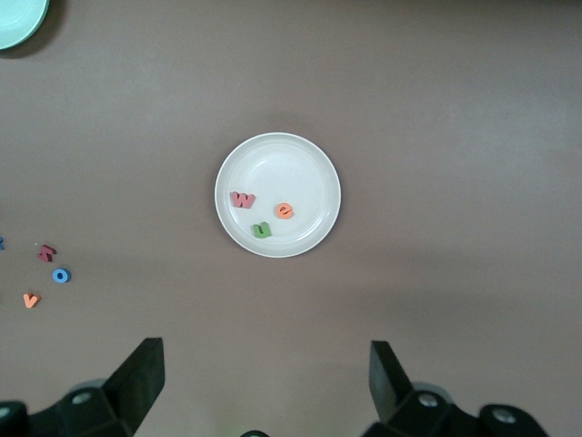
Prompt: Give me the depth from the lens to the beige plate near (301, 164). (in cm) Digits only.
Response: 56

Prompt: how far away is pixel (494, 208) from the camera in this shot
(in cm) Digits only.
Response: 59

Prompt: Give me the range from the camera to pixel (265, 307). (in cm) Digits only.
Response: 61

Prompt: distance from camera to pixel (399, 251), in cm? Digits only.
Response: 60

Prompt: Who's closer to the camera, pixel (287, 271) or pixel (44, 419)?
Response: pixel (44, 419)

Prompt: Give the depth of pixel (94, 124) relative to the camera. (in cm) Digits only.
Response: 56

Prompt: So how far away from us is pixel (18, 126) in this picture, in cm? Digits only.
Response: 56

